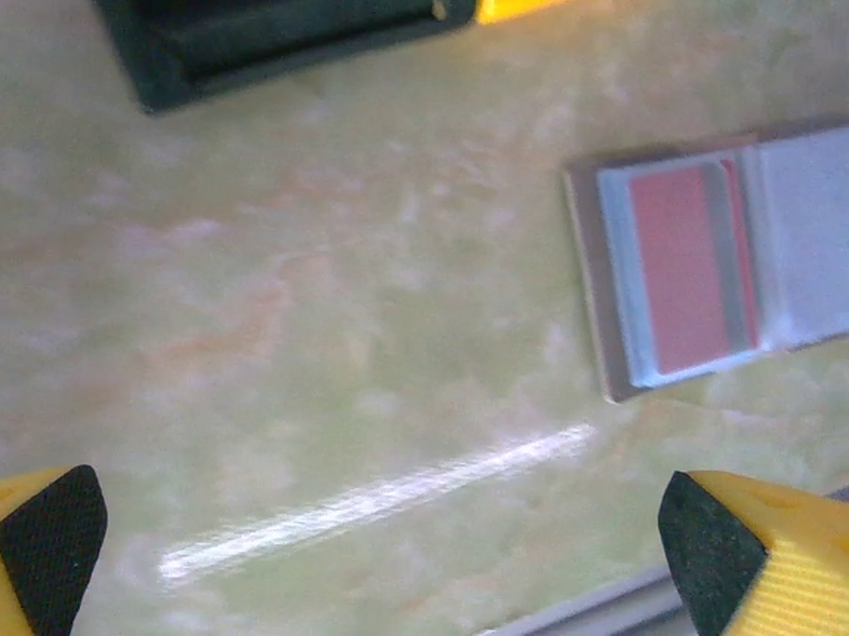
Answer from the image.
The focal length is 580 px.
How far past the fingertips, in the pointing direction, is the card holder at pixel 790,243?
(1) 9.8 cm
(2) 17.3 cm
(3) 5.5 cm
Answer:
2
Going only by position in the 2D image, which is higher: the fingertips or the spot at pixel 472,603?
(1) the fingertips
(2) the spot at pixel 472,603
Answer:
1
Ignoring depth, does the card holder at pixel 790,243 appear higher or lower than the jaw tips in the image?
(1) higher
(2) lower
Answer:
1
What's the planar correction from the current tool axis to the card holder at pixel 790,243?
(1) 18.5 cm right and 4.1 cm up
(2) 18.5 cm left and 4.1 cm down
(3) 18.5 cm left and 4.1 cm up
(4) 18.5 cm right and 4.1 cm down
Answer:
4
